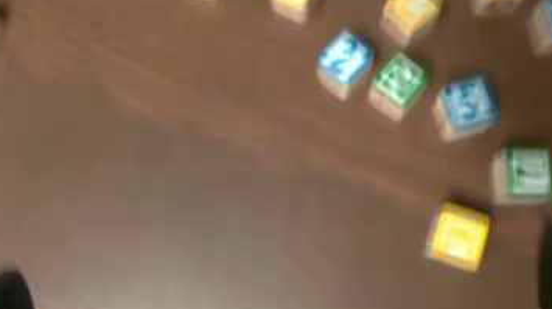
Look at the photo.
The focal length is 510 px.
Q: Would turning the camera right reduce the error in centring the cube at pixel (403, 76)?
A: yes
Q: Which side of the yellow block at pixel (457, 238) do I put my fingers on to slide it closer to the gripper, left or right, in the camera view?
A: right
